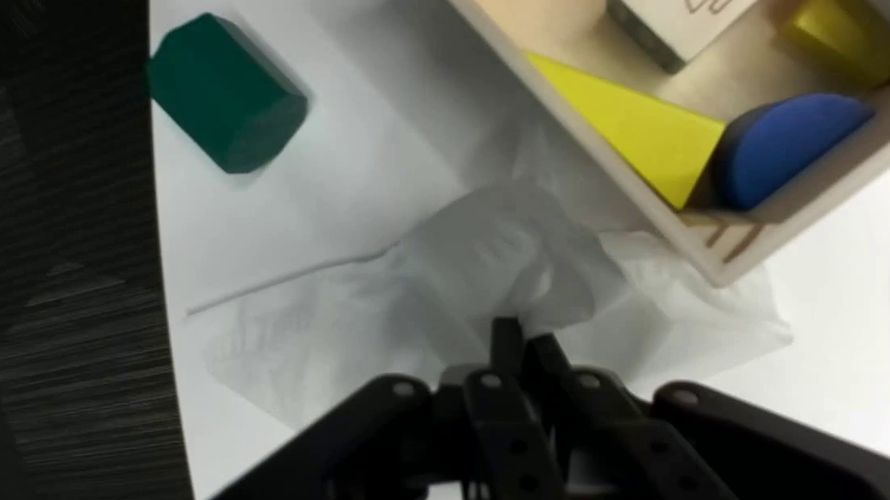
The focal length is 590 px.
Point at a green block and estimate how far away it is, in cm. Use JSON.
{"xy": [223, 91], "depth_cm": 18.8}
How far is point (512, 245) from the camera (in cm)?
17.2
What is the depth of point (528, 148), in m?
0.202
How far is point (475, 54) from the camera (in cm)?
20.1
